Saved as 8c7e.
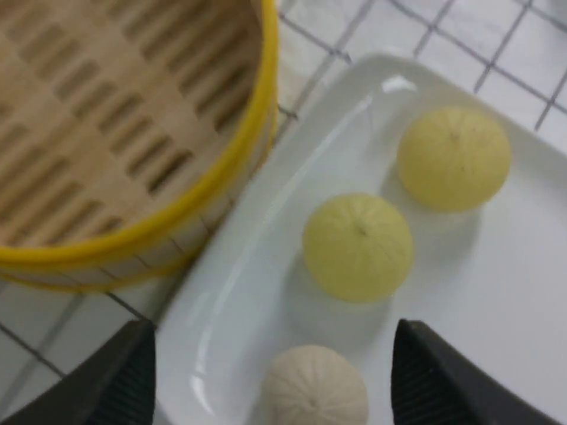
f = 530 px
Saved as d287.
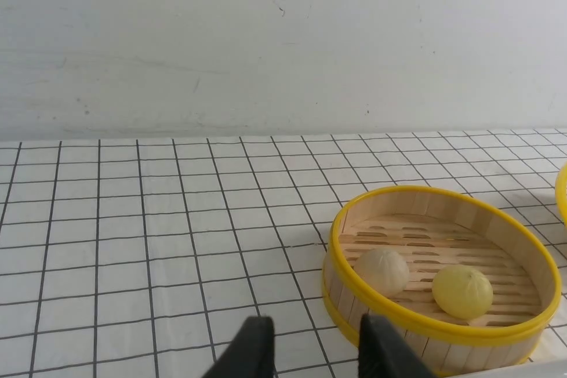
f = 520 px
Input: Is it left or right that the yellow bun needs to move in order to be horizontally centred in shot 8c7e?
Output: left
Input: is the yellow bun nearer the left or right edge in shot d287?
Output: right
